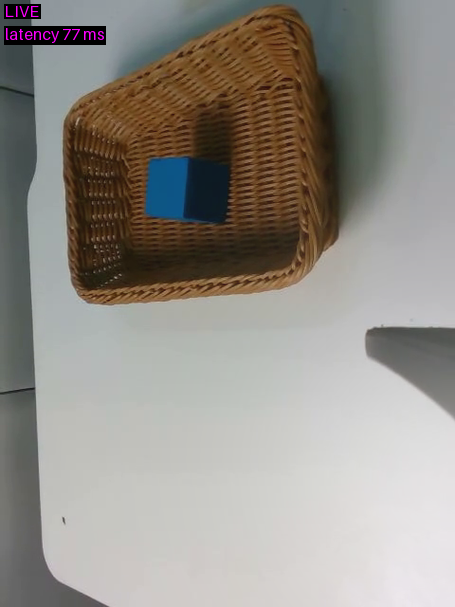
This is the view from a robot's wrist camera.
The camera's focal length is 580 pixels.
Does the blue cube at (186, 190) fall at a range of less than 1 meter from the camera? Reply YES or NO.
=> YES
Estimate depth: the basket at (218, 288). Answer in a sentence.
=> I'd say 0.454 meters.
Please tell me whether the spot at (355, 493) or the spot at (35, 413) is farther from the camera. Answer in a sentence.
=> That would be the spot at (35, 413).
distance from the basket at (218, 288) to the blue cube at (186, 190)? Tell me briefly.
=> approx 0.089 meters
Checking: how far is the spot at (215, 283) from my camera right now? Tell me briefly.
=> About 0.455 meters.
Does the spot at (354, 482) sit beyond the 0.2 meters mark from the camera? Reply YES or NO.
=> YES
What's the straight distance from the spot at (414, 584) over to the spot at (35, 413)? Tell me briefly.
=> About 0.572 meters.
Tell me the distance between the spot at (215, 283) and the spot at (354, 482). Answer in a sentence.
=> It's about 0.188 meters.
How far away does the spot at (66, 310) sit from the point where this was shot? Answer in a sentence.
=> It's 0.710 meters away.
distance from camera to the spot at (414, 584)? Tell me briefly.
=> Maybe 0.424 meters.
